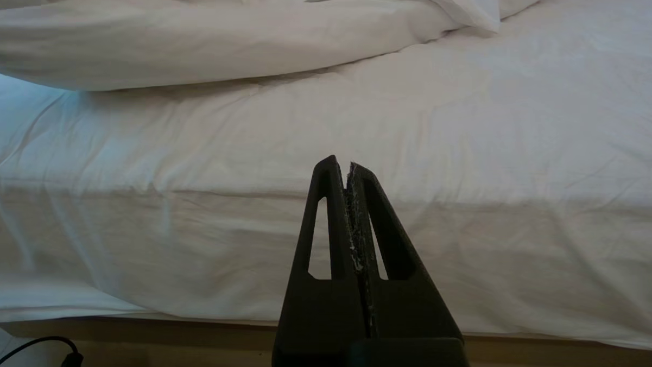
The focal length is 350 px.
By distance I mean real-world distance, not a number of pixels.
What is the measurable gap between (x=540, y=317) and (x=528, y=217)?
16.1cm

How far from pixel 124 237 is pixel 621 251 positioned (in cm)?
56.2

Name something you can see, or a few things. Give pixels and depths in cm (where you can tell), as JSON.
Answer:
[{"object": "duvet", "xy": [189, 41], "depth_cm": 36.8}, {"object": "mattress", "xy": [406, 128], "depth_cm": 39.8}, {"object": "black cable", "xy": [50, 339]}]

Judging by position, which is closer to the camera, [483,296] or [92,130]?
[92,130]

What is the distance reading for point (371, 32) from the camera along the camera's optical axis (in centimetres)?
48.4

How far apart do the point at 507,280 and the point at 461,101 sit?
8.75 inches

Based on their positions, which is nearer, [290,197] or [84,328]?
[290,197]

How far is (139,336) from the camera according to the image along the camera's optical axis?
2.579ft

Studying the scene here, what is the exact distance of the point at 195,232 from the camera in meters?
0.397

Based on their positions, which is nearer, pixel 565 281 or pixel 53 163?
pixel 53 163

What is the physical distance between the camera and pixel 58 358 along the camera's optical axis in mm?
750

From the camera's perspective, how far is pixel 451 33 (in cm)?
58.1

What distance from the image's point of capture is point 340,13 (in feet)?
1.542

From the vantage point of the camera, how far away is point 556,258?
39.6cm

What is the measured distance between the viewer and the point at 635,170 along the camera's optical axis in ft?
1.240

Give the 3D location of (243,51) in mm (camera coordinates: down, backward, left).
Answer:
(-150, -401, 94)

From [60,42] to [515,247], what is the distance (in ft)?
1.651

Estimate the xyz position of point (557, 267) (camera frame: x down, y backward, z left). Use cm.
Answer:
(9.6, -40.2, -26.5)
